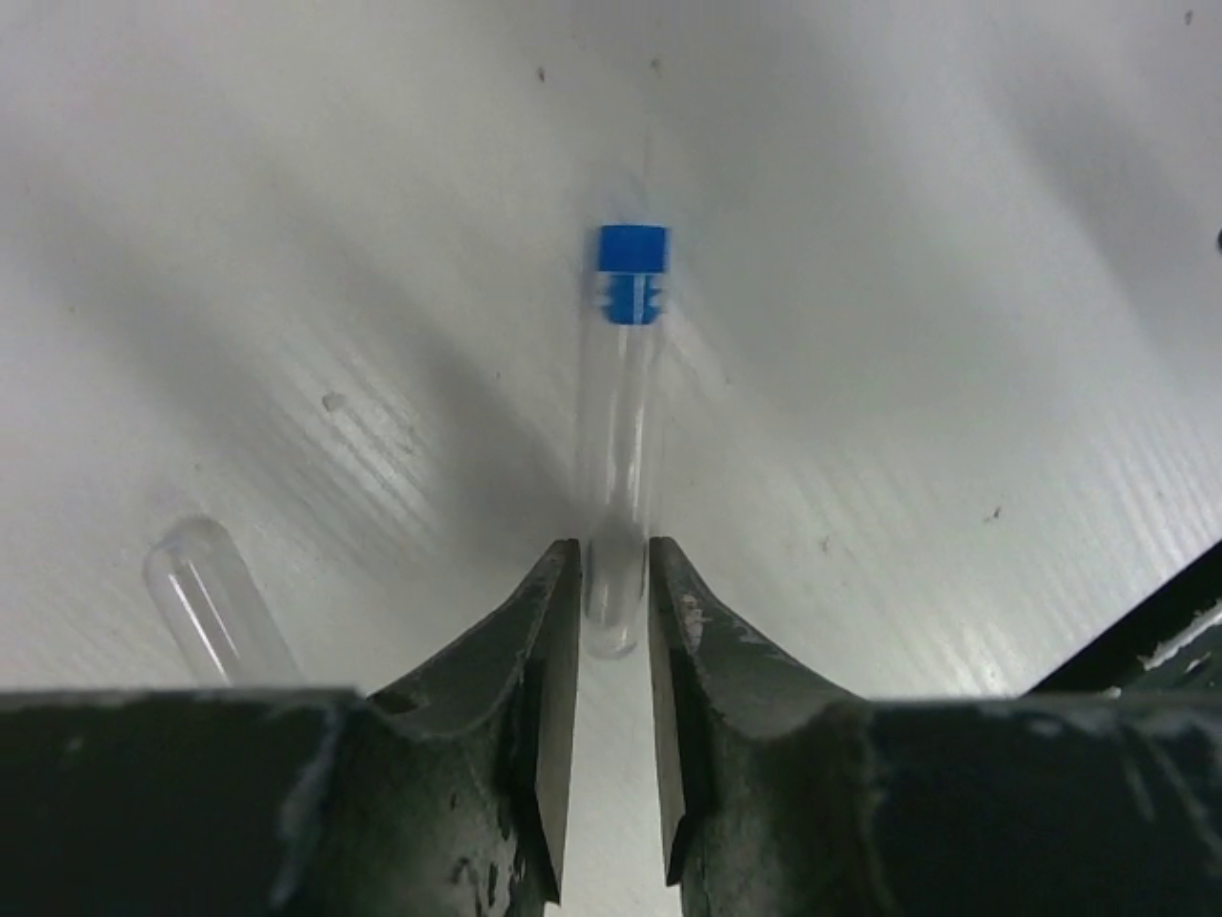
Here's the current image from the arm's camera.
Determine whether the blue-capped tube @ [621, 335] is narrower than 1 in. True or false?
true

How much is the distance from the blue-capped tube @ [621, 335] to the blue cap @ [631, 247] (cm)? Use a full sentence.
The blue-capped tube @ [621, 335] and the blue cap @ [631, 247] are 1.7 cm apart.

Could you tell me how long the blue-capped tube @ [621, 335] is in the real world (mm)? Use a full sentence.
At its longest, the blue-capped tube @ [621, 335] measures roughly 87 mm.

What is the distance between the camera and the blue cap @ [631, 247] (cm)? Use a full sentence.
Along the camera's viewing axis, the blue cap @ [631, 247] is 13.7 cm out.

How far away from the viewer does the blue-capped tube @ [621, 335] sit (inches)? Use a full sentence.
The z-distance from the camera to the blue-capped tube @ [621, 335] is 5.6 in.

